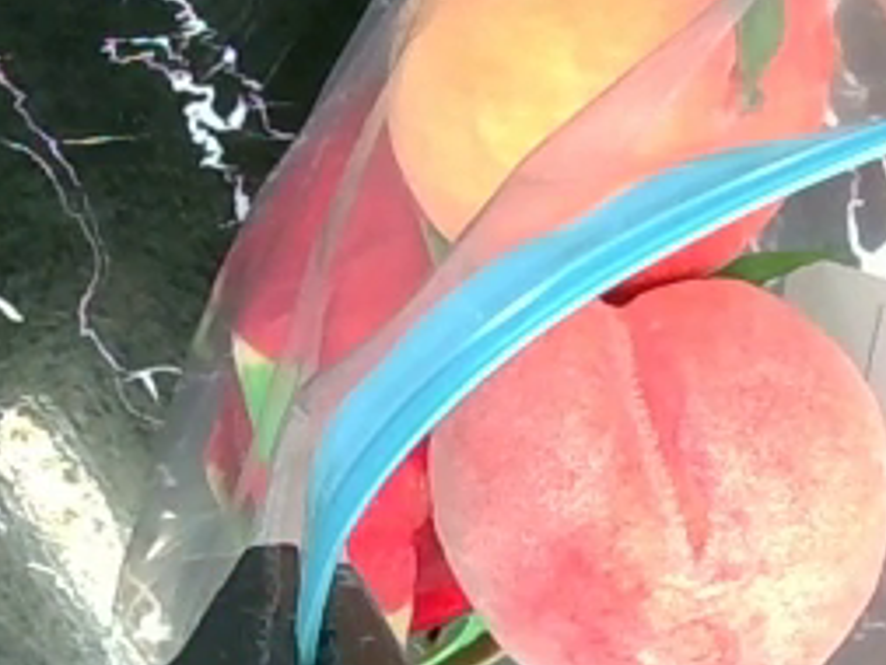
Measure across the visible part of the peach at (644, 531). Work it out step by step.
Actual span ≈ 7.0 cm
Edge pixels: (516, 659), (831, 345)
Span in the image = √((831 - 516)² + (659 - 345)²) = 445 px
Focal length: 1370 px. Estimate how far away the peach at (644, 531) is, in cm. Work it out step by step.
Distance from the camera = focal length · actual span / span in the image = 1370 · 7.0 / 445 = 21.6 cm
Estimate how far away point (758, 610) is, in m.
0.20
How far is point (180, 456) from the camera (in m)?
0.36
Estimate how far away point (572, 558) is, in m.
0.21
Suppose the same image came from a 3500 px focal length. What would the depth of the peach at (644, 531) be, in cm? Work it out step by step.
Distance from the camera = focal length · actual span / span in the image = 3500 · 7.0 / 445 = 55.1 cm
